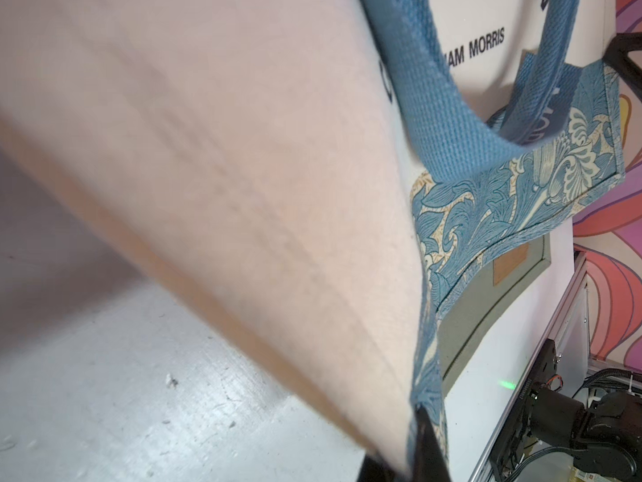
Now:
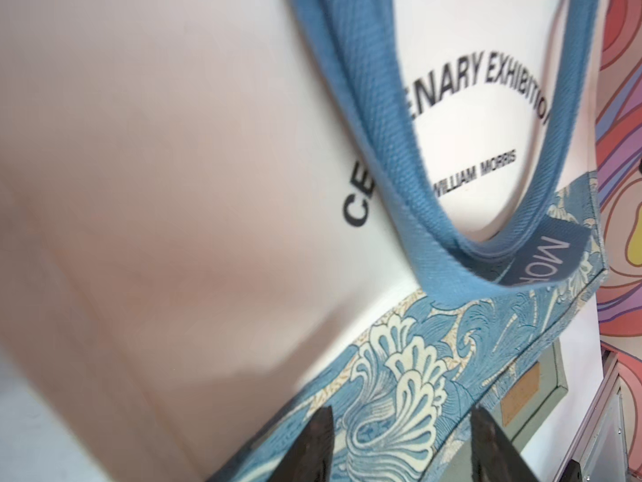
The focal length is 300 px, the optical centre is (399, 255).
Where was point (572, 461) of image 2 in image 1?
[548, 339]
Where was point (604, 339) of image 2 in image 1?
[576, 240]
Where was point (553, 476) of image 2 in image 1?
[533, 350]
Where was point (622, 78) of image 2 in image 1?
out of view
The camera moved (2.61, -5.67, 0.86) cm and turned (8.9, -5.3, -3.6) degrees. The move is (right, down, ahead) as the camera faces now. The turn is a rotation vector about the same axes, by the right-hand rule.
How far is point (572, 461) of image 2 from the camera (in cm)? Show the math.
Match in image 1: (548, 339)
Lens distortion: small, but non-square pixels can throw off triangulation
Depth ≈ 41.0 cm
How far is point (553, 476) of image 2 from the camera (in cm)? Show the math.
Match in image 1: (533, 350)
Lens distortion: small, but non-square pixels can throw off triangulation
Depth ≈ 38.1 cm
